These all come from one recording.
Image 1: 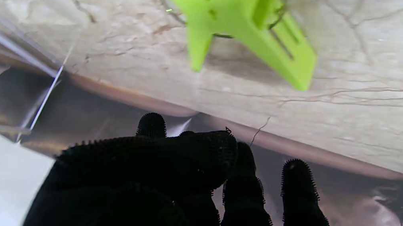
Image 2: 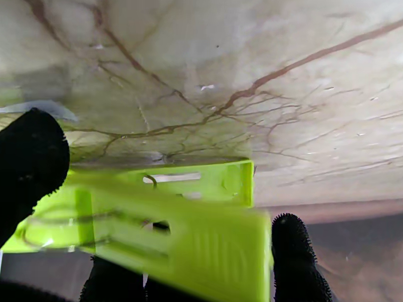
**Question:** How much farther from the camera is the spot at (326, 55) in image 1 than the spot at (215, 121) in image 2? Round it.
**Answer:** 5 cm

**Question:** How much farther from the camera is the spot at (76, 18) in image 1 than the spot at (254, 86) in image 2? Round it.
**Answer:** 15 cm

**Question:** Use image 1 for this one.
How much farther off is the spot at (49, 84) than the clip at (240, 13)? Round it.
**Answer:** 48 cm

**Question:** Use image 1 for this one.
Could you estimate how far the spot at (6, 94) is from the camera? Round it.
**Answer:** 60 cm

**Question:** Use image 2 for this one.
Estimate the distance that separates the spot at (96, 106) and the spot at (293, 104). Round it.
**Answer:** 7 cm

